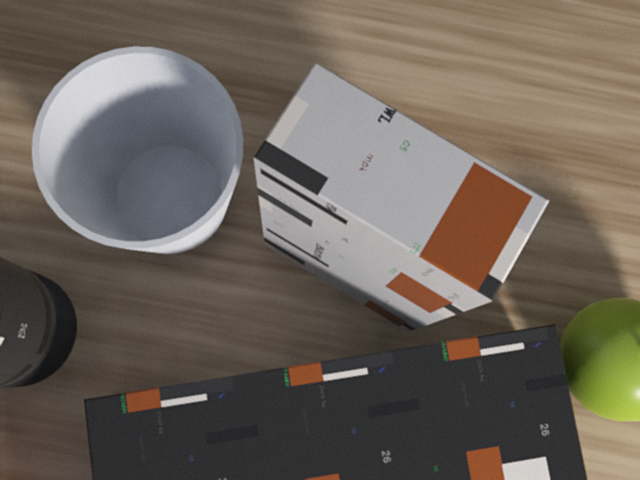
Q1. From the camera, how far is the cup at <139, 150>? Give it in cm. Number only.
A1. 43.2

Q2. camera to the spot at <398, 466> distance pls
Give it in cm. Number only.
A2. 35.6

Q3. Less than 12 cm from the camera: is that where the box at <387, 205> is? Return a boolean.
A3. False

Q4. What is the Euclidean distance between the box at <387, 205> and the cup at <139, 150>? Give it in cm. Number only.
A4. 21.2

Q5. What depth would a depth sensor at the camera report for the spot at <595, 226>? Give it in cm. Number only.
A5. 44.5

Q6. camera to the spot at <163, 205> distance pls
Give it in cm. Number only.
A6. 43.2

